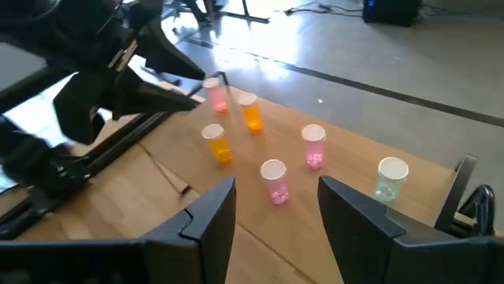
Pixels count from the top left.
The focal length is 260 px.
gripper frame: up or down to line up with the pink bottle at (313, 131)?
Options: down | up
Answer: down
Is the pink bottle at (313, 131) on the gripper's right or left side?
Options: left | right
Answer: right
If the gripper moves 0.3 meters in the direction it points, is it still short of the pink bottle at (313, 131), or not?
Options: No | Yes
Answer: No
